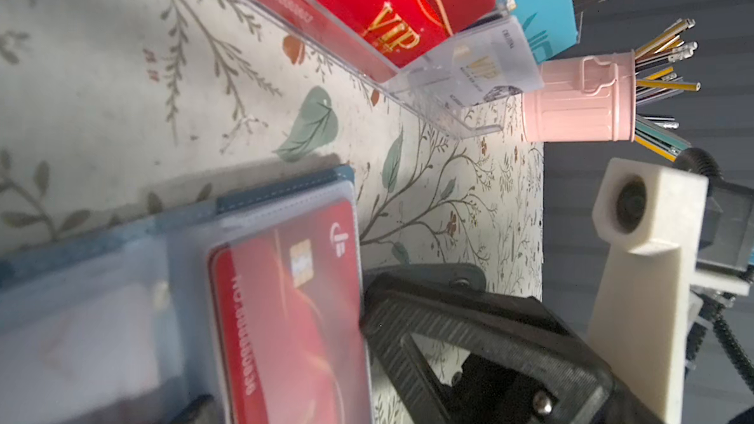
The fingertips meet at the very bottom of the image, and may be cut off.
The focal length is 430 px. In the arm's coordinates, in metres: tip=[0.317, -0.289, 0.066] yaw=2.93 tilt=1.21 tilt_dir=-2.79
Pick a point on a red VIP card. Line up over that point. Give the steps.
Red VIP card: at (286, 278)
Spot straight below the gripper: (272, 390)
Gap right in the image ≈ 0.005 m
Gap up in the image ≈ 0.027 m
Image right, in the arm's axes = (cos(yaw), sin(yaw)) = (cos(2.93), sin(2.93)) = (-0.978, 0.210)
Image up, in the arm's axes = (-sin(yaw), cos(yaw)) = (-0.210, -0.978)
Move = gap right × image right + gap up × image up = 0.005 × (-0.978, 0.210) + 0.027 × (-0.210, -0.978) = (-0.011, -0.025) m
New position = tip + move = (0.317, -0.289) + (-0.011, -0.025) = (0.306, -0.314) m
Length of the move = √((-0.011)² + (-0.025)²) = 0.027 m
Lined up already (within 0.02 m)? 0.027 ≥ 0.02, so no
